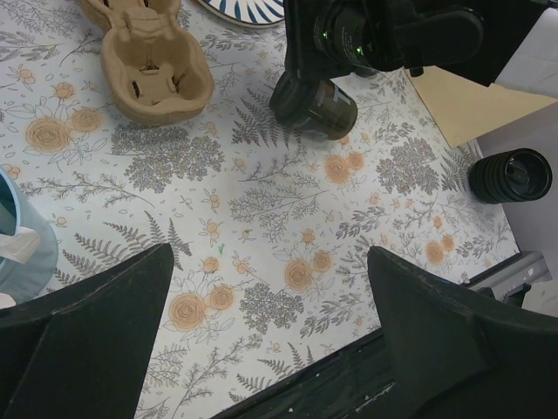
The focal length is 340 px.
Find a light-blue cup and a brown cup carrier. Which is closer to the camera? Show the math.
Light-blue cup: pixel (16, 279), depth ≈ 23.4 cm
Brown cup carrier: pixel (153, 65), depth ≈ 39.6 cm
Depths: 23.4 < 39.6
Closer: light-blue cup
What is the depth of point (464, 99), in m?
0.583
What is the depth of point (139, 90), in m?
0.384
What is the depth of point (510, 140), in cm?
67.6
